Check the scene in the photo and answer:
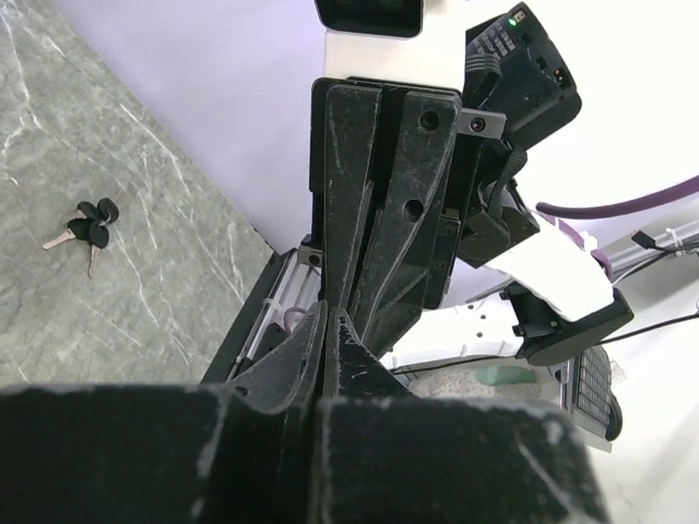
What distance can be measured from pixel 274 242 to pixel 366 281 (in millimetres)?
640

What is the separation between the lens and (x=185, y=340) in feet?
1.64

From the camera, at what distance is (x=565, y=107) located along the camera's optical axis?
0.23 metres

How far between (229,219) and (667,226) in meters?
0.71

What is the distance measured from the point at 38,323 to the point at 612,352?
0.98 metres

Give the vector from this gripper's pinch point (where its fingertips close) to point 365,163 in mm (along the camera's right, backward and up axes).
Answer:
(12, -14, 56)

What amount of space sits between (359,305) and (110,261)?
0.41 m

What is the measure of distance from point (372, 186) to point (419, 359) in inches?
14.49

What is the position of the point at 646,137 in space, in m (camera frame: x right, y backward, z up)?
(0.446, -0.633, 0.191)

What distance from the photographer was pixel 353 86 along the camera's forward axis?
0.526ft

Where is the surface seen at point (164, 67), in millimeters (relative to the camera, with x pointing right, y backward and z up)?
(-276, -636, 297)

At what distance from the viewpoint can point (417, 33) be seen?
163 millimetres

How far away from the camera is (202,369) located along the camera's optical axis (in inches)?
19.78

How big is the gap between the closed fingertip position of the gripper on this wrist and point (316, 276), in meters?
0.66

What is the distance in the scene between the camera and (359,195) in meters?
0.16

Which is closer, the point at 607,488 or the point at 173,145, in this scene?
the point at 173,145

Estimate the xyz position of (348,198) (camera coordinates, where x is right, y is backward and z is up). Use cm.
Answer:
(0.0, -16.4, 2.6)

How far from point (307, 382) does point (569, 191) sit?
72.8cm

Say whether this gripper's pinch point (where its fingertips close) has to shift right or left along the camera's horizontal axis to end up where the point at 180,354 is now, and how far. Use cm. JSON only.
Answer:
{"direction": "left", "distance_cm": 18.6}

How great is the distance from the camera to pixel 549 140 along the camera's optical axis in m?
0.65

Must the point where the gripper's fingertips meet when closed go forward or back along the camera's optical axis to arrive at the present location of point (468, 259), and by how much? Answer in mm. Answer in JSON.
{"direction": "forward", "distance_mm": 151}

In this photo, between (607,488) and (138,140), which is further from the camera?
(607,488)

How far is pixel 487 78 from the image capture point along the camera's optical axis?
0.712 feet

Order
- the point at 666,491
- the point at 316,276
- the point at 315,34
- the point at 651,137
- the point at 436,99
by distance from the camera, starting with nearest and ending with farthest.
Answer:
the point at 436,99 → the point at 315,34 → the point at 651,137 → the point at 316,276 → the point at 666,491

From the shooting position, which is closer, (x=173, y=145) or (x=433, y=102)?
(x=433, y=102)

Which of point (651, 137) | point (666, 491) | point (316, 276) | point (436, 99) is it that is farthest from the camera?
point (666, 491)

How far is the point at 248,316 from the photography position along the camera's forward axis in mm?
615
